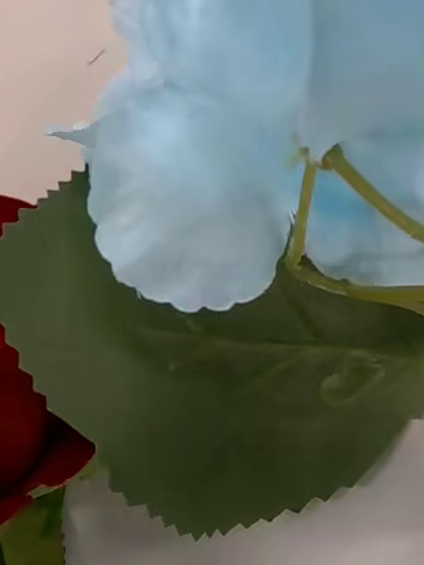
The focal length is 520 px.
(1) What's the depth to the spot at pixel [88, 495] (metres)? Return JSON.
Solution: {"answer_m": 0.139}
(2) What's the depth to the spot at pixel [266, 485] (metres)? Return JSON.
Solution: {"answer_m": 0.119}
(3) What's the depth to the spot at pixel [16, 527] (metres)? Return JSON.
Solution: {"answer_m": 0.130}
